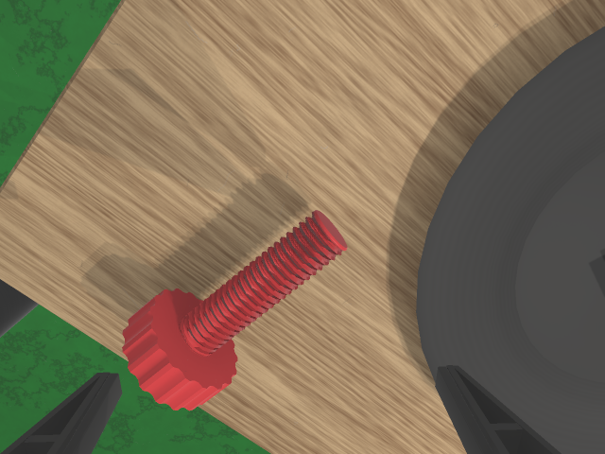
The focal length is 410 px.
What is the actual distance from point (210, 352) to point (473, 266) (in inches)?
4.56

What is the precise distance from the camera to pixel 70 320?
19.5 cm

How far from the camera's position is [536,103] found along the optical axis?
0.486ft

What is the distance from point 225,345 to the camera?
7.16 inches

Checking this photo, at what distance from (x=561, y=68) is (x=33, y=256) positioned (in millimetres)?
228

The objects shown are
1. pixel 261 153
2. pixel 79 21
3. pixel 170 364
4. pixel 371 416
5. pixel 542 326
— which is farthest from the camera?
pixel 79 21

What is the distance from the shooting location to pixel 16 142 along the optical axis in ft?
3.434

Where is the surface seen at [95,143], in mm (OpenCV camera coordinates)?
(-85, -34, 167)

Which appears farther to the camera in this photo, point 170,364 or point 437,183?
point 437,183

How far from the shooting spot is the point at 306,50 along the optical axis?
0.155 metres

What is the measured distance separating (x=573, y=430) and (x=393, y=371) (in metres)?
0.094

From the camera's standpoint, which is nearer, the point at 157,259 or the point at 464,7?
the point at 464,7

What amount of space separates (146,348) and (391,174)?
119 millimetres

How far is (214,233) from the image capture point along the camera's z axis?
0.180 metres

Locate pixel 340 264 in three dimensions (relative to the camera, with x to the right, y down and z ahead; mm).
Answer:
(17, 17, 186)

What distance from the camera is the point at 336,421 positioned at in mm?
217

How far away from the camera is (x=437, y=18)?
0.497ft
